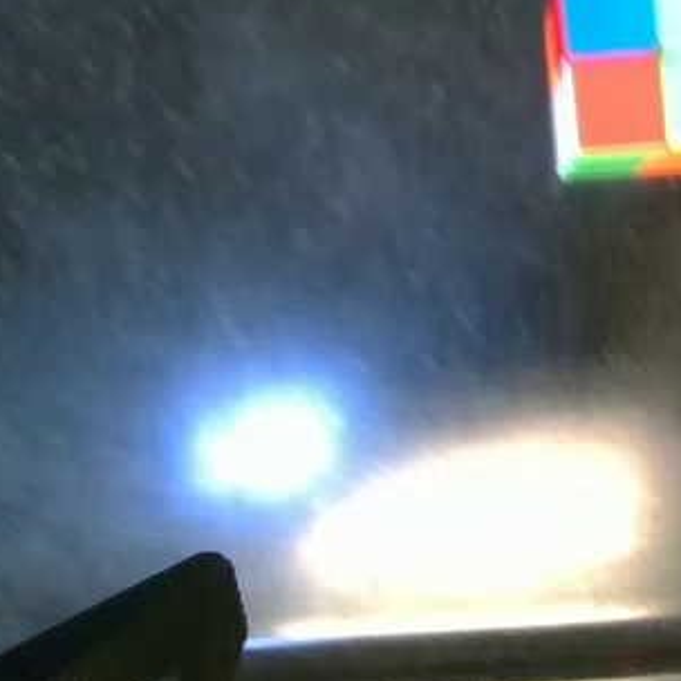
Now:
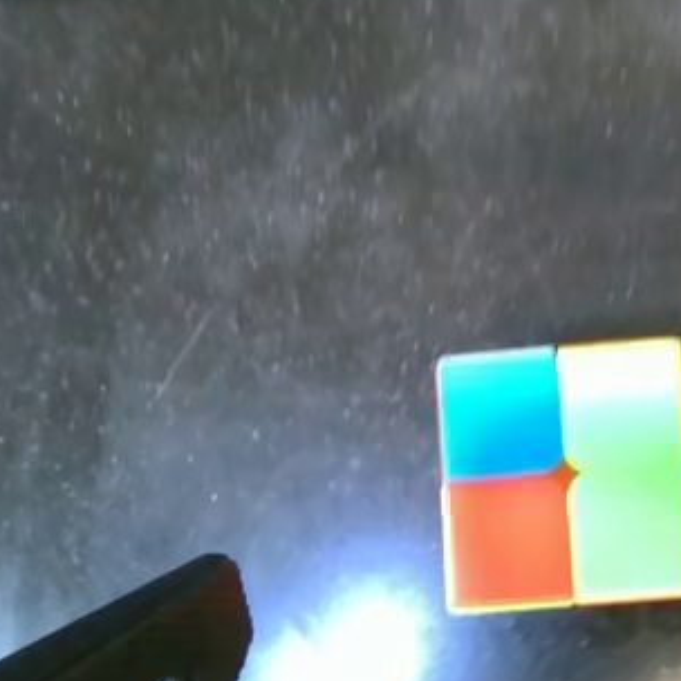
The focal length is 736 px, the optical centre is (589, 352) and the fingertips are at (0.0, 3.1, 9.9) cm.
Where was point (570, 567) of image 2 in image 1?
[663, 123]
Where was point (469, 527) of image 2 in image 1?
[587, 92]
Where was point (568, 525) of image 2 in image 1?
[661, 92]
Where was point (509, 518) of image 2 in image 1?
[617, 86]
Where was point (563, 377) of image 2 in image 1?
out of view
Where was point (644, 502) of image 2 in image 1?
out of view
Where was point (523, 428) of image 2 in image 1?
[626, 16]
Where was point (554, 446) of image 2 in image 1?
[650, 32]
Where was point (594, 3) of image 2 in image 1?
out of view
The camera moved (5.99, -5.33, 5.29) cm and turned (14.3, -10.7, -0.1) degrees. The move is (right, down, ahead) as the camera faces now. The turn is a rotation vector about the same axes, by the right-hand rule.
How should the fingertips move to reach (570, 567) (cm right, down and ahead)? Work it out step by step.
Match in image 1: (663, 123)
Lens distortion: small
Without the rotation = (663, 123) rotated by (-14.3, 10.7, 0.1) degrees = (800, 310)
Shift in y = 310 - 567 = -257 px
Pixels from centre = 310 - 352 = -42 px
Depth = (focal length * move down - pixels from centre * move ahead) / shift = (736 * (-5.33) - (-42) * 5.29) / (-257) = (-3922.88 - (-222.18)) / (-257) = -3700.7 / (-257) = 14.4 cm
Right of the camera = (x - centre x) * depth / focal length = (570 - 589) * 14.4 / 736 = -0.4 cm
Down from the camera = (y - centre y) * depth / focal length = (567 - 352) * 14.4 / 736 = 4.2 cm
From the fingertips = (right, down, depth) - fingertips = (-0.4, 4.2, 14.4) - (0.0, 3.1, 9.9) = (-0.4, 1.1, 4.5) cm
Between the fingers? no
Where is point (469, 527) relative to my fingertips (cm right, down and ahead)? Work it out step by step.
Match in image 1: (587, 92)
Lens distortion: small
Without the rotation = (587, 92) rotated by (-14.3, 10.7, 0.1) degrees = (723, 284)
Shift in x = 723 - 469 = 254 px
Pixels from centre = 723 - 589 = 134 px
Depth = (focal length * move right - pixels from centre * move ahead) / shift = (736 * 5.99 - 134 * 5.29) / 254 = (4408.64 - 708.86) / 254 = 3699.78 / 254 = 14.6 cm
Right of the camera = (x - centre x) * depth / focal length = (469 - 589) * 14.6 / 736 = -2.4 cm
Down from the camera = (y - centre y) * depth / focal length = (527 - 352) * 14.6 / 736 = 3.5 cm
From the fingertips = (right, down, depth) - fingertips = (-2.4, 3.5, 14.6) - (0.0, 3.1, 9.9) = (-2.4, 0.4, 4.7) cm
Between the fingers? no
